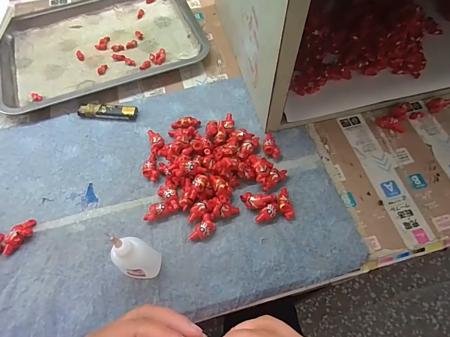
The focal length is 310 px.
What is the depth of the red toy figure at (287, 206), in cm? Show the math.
Edge pixels: (281, 188), (292, 219)
Real size ~ 3.8 cm
Size in the image = sqrt((292 - 281)**2 + (219 - 188)**2) = 33 px
Distance = focal length * real size / size in the image = 310 * 3.8 / 33 = 35.7 cm
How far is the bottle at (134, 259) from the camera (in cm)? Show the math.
Edge pixels: (110, 256), (162, 256)
Real size ~ 4.9 cm
Size in the image = 162 - 110 = 52 px
Distance = focal length * real size / size in the image = 310 * 4.9 / 52 = 29.2 cm
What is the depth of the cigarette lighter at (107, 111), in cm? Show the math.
Edge pixels: (77, 109), (137, 113)
Real size ~ 8.4 cm
Size in the image = sqrt((137 - 77)**2 + (113 - 109)**2) = 60 px
Distance = focal length * real size / size in the image = 310 * 8.4 / 60 = 43.4 cm
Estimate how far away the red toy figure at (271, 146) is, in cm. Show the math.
Edge pixels: (266, 134), (278, 158)
Real size ~ 3.5 cm
Size in the image = sqrt((278 - 266)**2 + (158 - 134)**2) = 27 px
Distance = focal length * real size / size in the image = 310 * 3.5 / 27 = 40.2 cm
